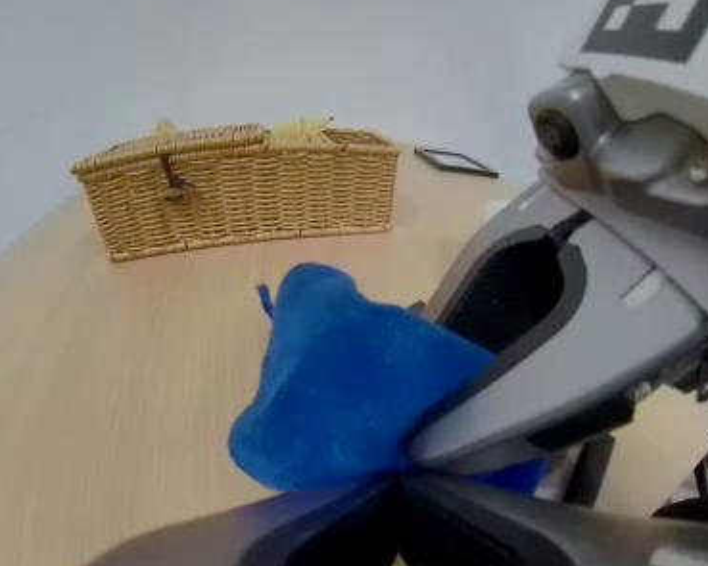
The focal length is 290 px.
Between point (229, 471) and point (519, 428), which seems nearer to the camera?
point (519, 428)

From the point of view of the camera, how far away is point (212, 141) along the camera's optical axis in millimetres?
228

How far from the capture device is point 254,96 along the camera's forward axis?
77.0cm

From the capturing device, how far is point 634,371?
55 millimetres

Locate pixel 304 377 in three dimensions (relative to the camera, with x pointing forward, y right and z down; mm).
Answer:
(105, -19, 35)

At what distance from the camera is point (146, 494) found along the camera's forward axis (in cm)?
9.8

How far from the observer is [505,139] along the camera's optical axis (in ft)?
3.063

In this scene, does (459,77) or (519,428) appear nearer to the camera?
(519,428)

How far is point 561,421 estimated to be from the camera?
6.8 centimetres

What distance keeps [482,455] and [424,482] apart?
30 millimetres

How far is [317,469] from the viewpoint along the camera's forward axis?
0.097 metres

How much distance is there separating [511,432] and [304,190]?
0.858ft

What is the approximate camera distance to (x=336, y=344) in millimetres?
107

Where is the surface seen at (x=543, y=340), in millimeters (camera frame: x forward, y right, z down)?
(83, 63, 18)

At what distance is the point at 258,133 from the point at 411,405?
25.7 cm

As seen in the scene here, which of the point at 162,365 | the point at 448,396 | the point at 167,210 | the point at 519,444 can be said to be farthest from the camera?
the point at 167,210

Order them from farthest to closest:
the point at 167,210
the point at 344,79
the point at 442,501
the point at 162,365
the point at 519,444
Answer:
the point at 344,79
the point at 167,210
the point at 162,365
the point at 519,444
the point at 442,501

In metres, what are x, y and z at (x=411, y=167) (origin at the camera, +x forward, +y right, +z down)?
(0.605, 0.118, -0.249)

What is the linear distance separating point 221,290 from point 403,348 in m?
0.173

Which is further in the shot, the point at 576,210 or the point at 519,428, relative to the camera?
the point at 576,210

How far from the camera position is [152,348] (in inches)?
6.75

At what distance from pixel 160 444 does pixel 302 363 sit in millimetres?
94

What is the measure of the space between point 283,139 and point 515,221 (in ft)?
0.987
